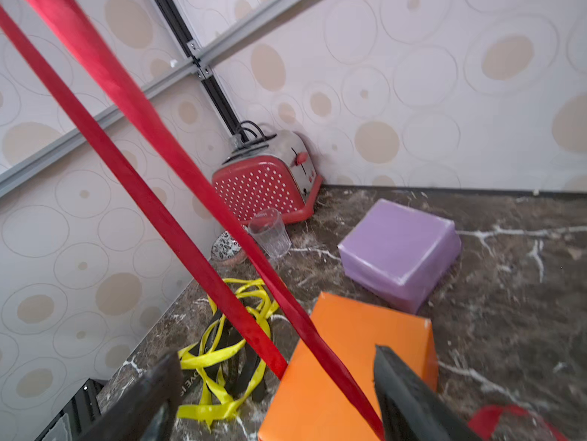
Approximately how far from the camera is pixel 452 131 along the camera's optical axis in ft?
1.649

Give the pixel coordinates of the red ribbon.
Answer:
(167,143)

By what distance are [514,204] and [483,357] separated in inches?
10.53

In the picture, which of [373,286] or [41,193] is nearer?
[373,286]

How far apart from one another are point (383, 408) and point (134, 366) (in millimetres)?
672

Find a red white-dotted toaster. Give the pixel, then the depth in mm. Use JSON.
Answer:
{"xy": [264, 190], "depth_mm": 627}

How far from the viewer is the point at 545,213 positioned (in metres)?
0.429

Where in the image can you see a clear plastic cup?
[269,234]

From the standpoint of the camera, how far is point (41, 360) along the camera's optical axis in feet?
1.708

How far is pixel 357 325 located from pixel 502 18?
1.447 feet

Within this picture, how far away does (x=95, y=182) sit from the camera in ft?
1.836

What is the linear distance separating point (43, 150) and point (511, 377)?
828 millimetres

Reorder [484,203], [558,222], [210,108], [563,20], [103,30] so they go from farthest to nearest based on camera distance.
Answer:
1. [210,108]
2. [103,30]
3. [484,203]
4. [558,222]
5. [563,20]

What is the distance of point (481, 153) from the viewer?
19.75 inches

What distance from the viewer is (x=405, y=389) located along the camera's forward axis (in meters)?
0.076

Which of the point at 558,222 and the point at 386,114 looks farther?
the point at 386,114

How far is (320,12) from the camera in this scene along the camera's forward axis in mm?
474

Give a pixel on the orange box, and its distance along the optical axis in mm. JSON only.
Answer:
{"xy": [365, 337], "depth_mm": 294}

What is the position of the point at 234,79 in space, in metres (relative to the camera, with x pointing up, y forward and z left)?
(0.374, 0.698, 0.170)

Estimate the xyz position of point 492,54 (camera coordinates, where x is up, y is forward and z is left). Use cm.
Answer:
(23.5, 40.0, -30.0)

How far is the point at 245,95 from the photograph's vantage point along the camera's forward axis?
28.24 inches
